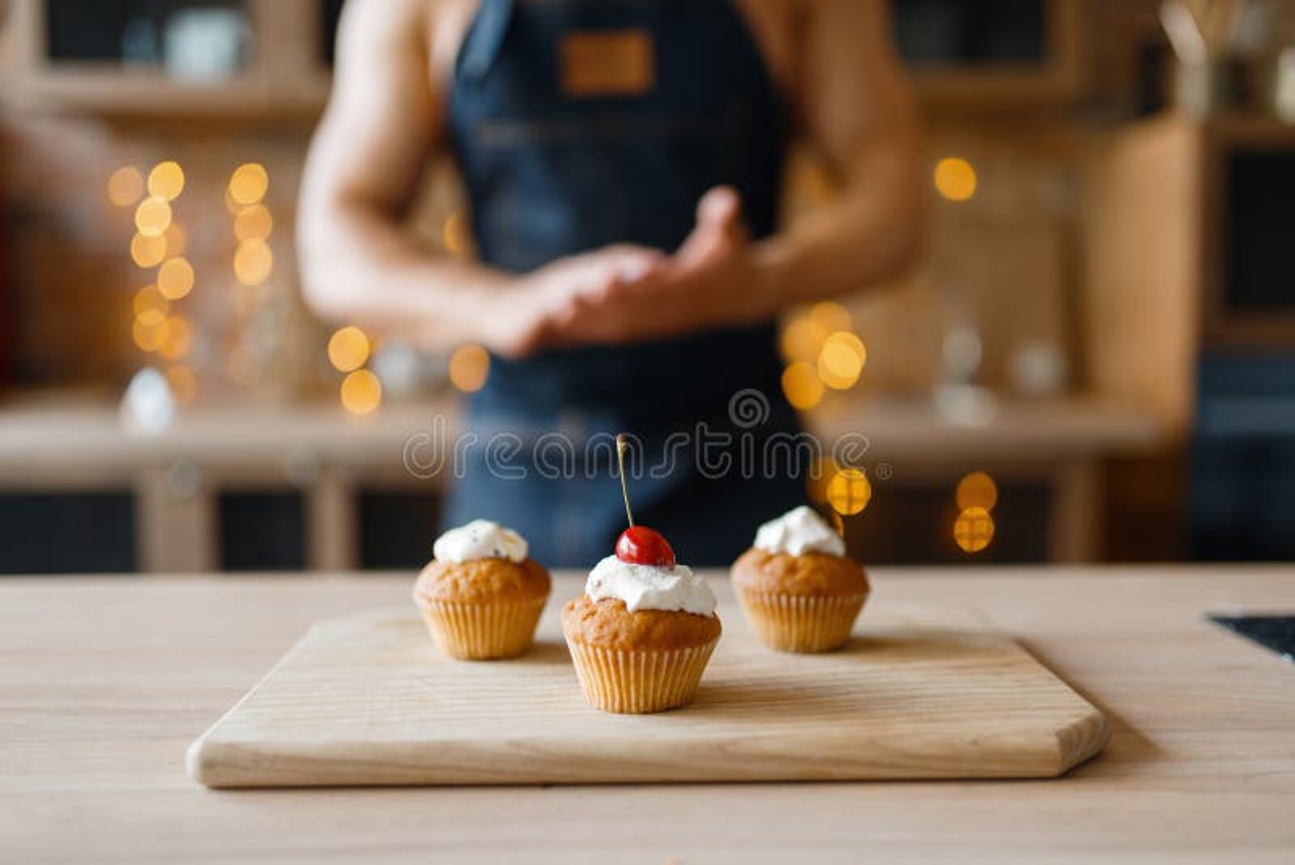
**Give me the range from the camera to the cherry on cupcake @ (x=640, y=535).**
32.1 in

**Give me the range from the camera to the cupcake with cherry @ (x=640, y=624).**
30.6 in

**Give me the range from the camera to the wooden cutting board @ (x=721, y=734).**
28.8 in

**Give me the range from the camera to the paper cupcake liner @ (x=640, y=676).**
29.8 in

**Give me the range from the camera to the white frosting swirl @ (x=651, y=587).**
31.3 in

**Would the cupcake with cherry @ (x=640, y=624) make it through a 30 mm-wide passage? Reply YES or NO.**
NO

